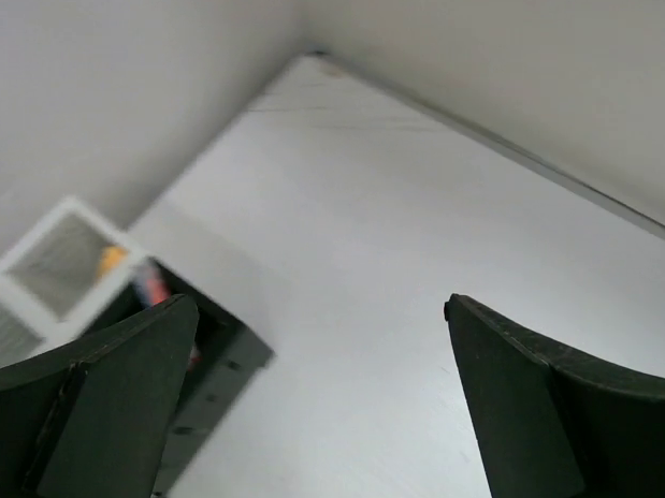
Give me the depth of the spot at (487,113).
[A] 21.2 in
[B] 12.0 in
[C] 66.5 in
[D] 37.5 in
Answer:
A
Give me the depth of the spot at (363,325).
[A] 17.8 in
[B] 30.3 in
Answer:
A
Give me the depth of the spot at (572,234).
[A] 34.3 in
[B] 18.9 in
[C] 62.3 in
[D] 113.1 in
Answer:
B
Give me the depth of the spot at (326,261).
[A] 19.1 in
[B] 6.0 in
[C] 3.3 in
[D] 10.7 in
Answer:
A
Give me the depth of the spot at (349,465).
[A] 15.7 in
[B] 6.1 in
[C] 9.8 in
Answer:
A
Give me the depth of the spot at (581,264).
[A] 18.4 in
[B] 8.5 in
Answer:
A
